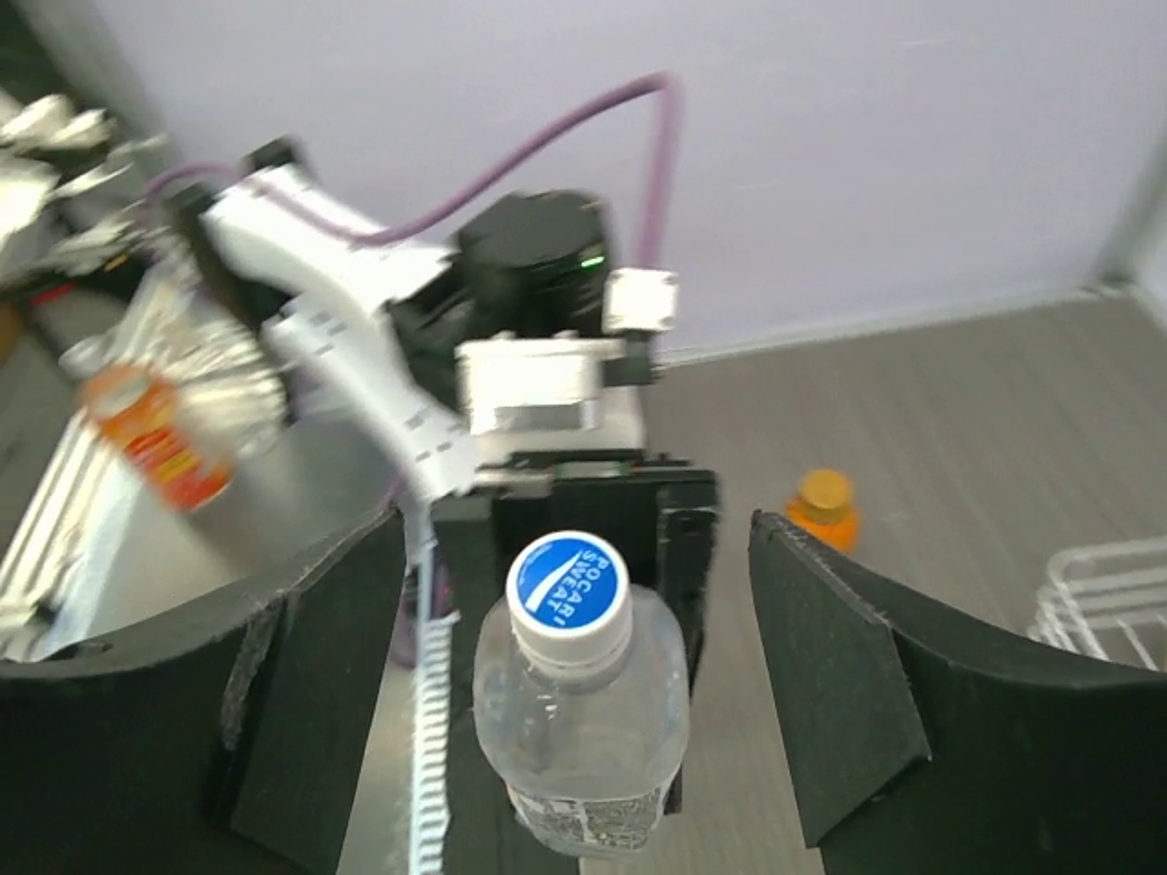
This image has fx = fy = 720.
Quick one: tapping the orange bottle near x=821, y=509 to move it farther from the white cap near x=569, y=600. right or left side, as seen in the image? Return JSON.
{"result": "left"}
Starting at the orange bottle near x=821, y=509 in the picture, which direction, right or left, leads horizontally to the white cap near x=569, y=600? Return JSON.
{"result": "left"}
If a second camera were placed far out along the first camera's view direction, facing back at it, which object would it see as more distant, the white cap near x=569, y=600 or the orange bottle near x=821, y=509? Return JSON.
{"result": "the white cap"}
